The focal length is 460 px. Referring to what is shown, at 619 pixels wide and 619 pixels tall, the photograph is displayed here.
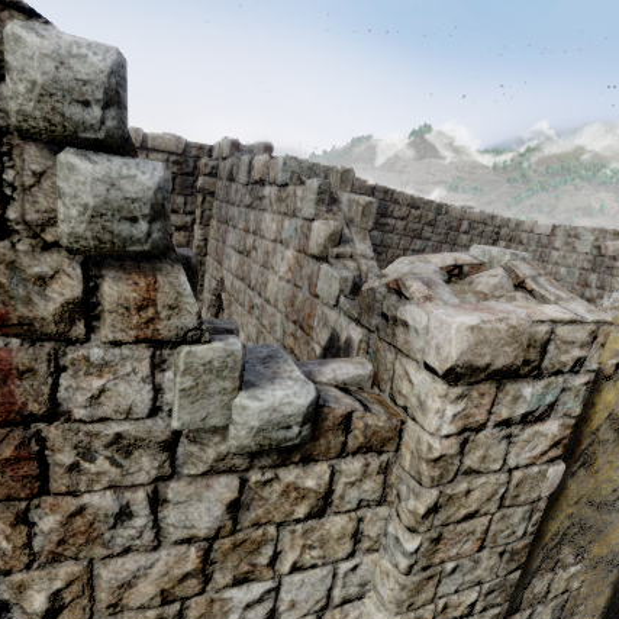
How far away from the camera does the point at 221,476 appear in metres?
2.59

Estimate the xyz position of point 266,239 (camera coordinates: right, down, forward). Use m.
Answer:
(-0.63, -1.03, 7.45)

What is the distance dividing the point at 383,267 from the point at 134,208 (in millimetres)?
12157

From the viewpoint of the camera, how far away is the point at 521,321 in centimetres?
259

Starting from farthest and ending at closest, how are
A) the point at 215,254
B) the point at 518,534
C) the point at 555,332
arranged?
the point at 215,254
the point at 518,534
the point at 555,332

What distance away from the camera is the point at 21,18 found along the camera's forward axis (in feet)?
6.25

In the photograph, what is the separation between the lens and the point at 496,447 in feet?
9.45

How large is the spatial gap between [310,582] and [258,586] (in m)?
0.38

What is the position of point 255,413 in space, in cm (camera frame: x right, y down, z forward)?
(-28, 57, 248)

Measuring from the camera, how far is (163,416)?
239 cm

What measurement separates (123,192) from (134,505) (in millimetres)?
1557

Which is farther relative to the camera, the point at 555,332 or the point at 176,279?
the point at 555,332

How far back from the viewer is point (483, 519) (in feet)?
10.1

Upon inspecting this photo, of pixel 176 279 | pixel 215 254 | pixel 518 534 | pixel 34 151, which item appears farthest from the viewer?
pixel 215 254

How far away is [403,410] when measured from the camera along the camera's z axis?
9.82 ft

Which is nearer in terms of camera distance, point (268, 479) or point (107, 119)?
point (107, 119)

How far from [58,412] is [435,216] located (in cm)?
1331

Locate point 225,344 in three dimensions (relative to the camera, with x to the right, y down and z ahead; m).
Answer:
(-0.41, 0.19, 2.40)

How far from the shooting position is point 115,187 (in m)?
2.05

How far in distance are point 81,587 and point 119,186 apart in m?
2.05

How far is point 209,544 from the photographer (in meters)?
2.66

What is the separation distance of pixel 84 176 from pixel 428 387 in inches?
79.7

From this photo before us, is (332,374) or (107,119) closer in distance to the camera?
(107,119)
